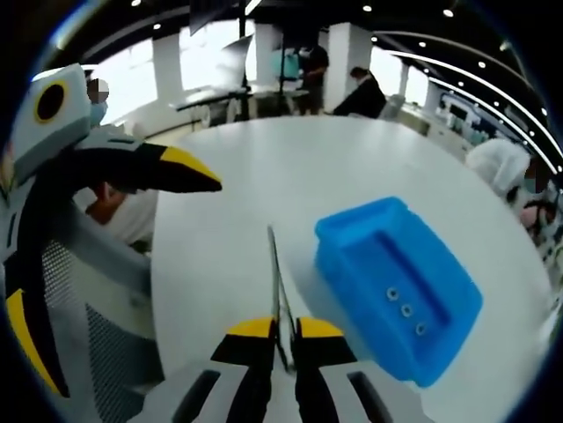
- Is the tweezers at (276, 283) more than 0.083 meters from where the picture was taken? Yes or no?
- yes
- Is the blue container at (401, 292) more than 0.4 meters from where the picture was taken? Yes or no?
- no
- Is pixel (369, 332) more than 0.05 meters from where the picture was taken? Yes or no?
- yes
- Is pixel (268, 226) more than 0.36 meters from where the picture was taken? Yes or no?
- no
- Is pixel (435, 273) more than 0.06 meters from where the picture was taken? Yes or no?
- yes
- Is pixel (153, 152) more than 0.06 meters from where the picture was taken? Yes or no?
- yes
